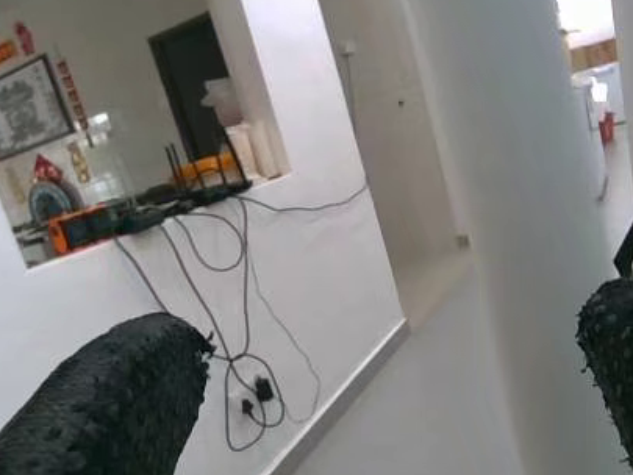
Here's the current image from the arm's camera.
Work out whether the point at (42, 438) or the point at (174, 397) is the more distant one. the point at (174, 397)
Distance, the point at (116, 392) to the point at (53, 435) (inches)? 0.4 in
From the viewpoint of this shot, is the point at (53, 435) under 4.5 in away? yes
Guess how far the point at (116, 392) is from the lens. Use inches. 2.9 in
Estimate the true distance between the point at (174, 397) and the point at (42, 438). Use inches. 0.9 in
